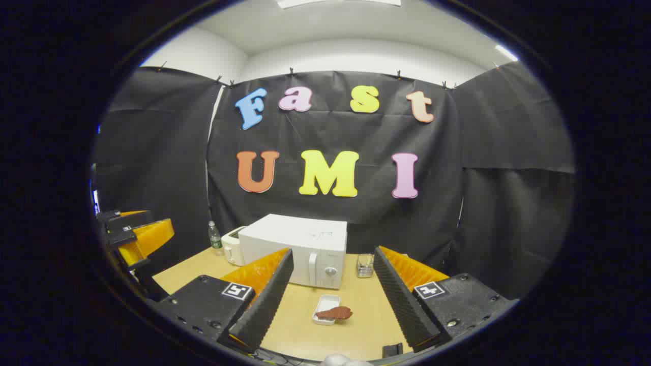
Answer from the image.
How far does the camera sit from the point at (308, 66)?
0.935 meters or so.
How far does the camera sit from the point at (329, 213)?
0.986 meters or so.
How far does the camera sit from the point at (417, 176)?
0.887 meters or so.
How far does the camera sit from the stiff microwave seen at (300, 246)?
0.517 meters or so.
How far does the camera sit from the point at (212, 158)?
0.976 meters or so.
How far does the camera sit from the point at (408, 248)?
0.917 meters or so.
